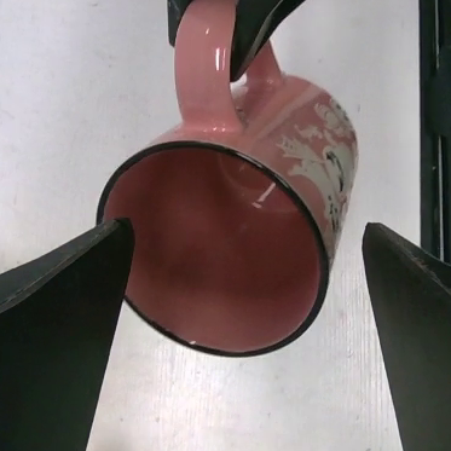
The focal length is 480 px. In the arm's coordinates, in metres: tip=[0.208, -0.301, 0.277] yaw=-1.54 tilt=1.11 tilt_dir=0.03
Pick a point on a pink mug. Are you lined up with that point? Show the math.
Pink mug: pixel (235, 198)
Where the gripper would land if lowered vertically: (249, 247)
Gap right in the picture ≈ -0.007 m
Gap up in the picture ≈ 0.022 m
Picture right, in the arm's axes = (cos(yaw), sin(yaw)) = (cos(-1.54), sin(-1.54)) = (0.031, -1.000)
Picture up, in the arm's axes = (-sin(yaw), cos(yaw)) = (1.000, 0.031)
Move = gap right · picture right + gap up · picture up = -0.007 · (0.031, -1.000) + 0.022 · (1.000, 0.031) = (0.022, 0.008) m
New position = tip + move = (0.208, -0.301) + (0.022, 0.008) = (0.230, -0.293) m
Length of the move = √(0.022² + 0.008²) = 0.023 m
Lined up (within 0.02 m)? 0.023 ≥ 0.02, so no
